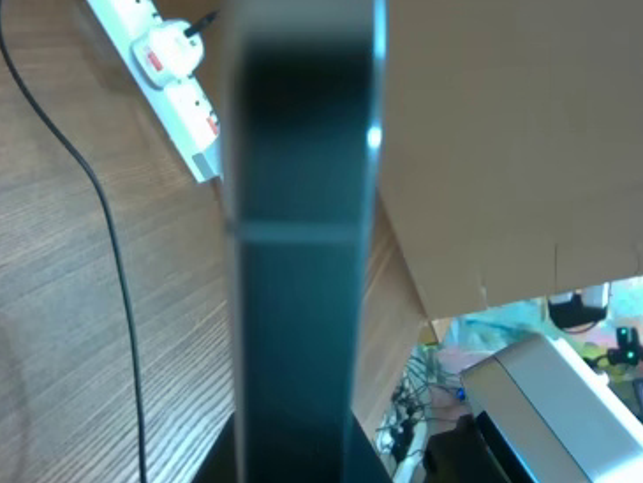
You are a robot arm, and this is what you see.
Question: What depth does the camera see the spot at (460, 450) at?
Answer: About 182 mm

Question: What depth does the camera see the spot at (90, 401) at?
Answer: About 410 mm

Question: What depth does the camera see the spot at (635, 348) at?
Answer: About 2122 mm

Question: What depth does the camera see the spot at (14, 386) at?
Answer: About 364 mm

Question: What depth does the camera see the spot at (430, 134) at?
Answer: About 876 mm

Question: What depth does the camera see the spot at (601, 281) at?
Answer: About 877 mm

